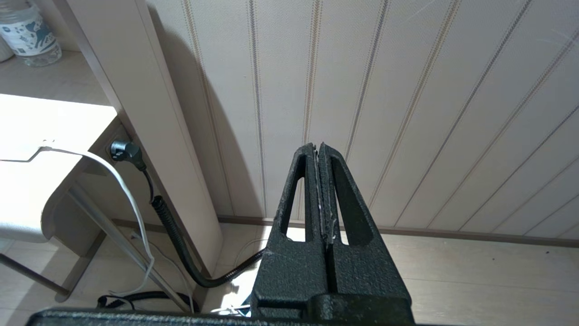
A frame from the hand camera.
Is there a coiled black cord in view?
Yes, on the left

Tell me: the bright tabletop @ (x=40, y=131) or the spot @ (x=27, y=31), which is nearer the camera?
The bright tabletop

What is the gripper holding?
Nothing

Work out how far the surface at (x=453, y=286) is from the camera's viewpoint. Give it in centimetres. Roughly is fine.
~98 cm

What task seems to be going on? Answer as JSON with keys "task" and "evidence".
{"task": "unclear, possibly idle", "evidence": "the gripper is closed and empty, facing a panelled wall"}

